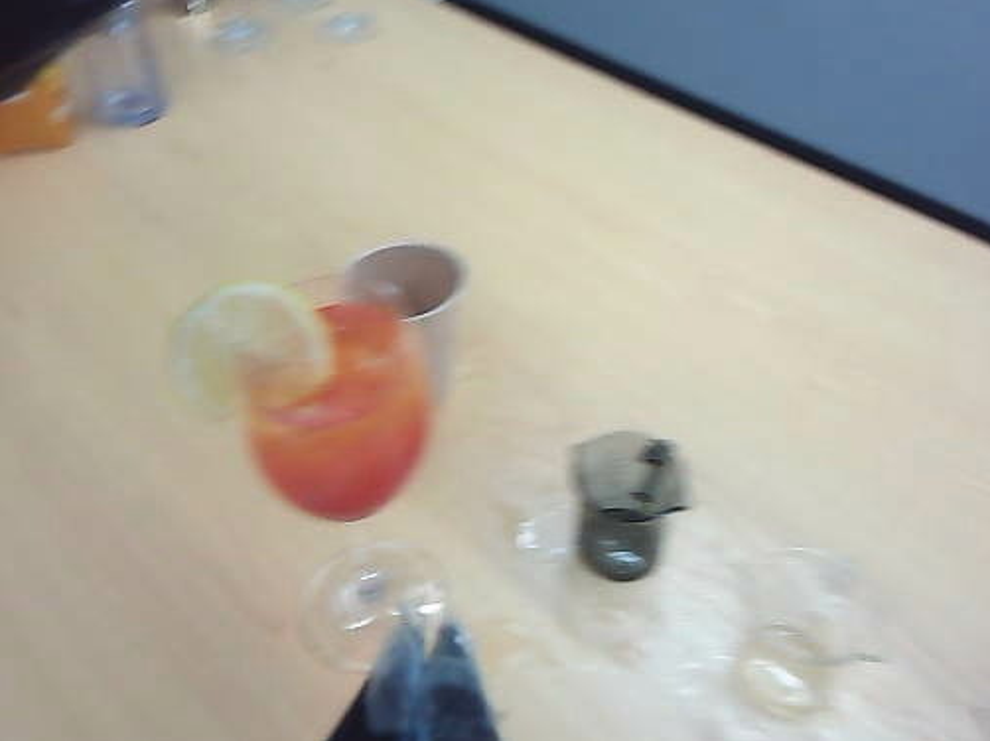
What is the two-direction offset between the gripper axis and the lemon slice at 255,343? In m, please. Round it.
Go 0.10 metres to the left and 0.12 metres down.
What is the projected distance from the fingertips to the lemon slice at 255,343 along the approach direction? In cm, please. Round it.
The lemon slice at 255,343: 22 centimetres.
